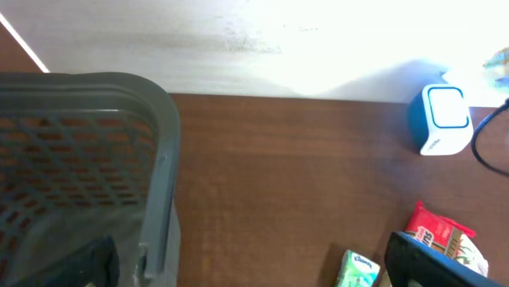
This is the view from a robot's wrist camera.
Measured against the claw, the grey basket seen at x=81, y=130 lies left.
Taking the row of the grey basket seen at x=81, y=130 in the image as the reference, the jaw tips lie below it.
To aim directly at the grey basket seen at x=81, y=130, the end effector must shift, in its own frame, down.
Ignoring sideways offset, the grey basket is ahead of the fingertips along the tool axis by 18.6 centimetres.
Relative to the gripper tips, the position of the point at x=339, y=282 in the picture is lower.
